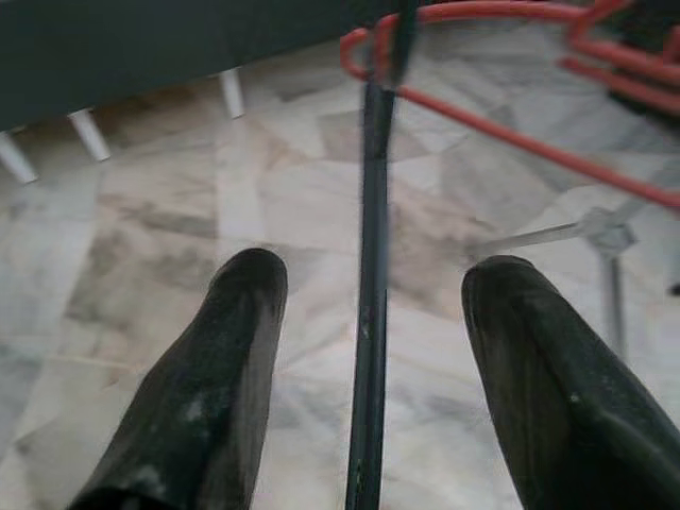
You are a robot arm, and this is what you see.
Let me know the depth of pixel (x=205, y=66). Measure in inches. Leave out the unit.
38.6

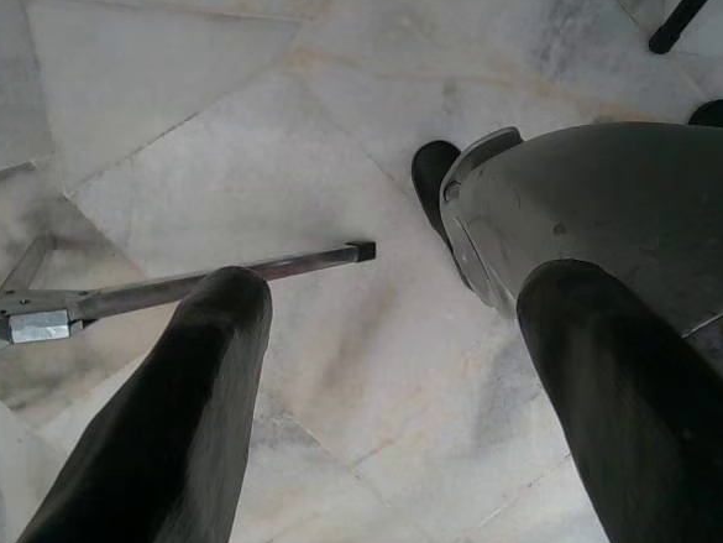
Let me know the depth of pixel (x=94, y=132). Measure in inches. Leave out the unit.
23.5

